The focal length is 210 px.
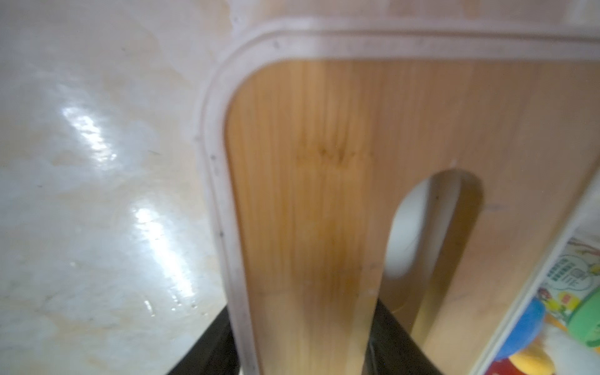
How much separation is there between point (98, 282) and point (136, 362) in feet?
0.238

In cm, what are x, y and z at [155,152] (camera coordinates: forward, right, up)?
(9.6, -6.7, 1.4)

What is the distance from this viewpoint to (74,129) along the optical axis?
0.283 feet

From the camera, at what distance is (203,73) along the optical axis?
8.7 cm

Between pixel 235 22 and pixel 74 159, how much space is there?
8.8cm

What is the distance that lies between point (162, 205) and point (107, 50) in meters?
0.063

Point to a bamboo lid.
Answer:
(324, 162)

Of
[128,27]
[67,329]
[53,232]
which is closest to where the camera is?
[128,27]

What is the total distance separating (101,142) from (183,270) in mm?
75

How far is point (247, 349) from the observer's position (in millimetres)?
71

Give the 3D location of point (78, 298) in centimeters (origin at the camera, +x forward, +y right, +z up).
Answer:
(11.8, -12.6, -5.9)

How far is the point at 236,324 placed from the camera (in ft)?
0.219

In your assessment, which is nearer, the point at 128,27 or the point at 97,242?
the point at 128,27

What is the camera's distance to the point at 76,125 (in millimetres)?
86

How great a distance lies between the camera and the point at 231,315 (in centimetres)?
6.6

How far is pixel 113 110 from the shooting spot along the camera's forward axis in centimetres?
8.6

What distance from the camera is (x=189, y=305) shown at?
0.136 m

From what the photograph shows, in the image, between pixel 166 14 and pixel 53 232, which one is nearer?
pixel 166 14
